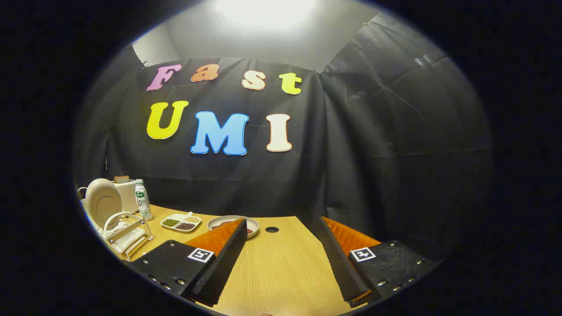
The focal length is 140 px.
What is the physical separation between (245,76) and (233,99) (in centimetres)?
30.4

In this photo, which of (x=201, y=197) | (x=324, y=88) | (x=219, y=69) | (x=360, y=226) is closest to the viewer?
(x=360, y=226)

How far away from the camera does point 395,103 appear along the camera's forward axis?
1.520 ft

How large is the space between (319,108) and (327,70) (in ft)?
1.63

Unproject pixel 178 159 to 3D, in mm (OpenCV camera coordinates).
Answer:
(-650, -34, 707)

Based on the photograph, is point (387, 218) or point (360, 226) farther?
point (360, 226)

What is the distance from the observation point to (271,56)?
103.9 cm

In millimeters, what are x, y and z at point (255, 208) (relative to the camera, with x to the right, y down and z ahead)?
(-177, 310, 828)

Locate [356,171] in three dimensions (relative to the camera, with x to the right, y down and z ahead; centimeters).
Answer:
(41.6, 5.3, 76.5)

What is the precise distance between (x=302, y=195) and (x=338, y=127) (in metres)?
0.60

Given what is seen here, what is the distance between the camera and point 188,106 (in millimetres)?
748

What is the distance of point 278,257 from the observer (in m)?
0.29

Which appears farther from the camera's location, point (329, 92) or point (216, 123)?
point (329, 92)

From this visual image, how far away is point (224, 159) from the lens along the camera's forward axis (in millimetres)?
815

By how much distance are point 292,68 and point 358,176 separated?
1.24m

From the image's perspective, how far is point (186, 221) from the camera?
43.4cm

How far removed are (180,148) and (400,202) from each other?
3.989ft

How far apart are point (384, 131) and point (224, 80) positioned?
1140mm

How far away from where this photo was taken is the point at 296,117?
1015 mm

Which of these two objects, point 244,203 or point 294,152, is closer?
point 244,203

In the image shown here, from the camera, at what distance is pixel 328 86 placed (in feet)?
3.38

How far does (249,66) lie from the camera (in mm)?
944

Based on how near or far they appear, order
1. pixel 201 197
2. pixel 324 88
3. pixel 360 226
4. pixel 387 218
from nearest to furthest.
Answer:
pixel 387 218
pixel 360 226
pixel 201 197
pixel 324 88
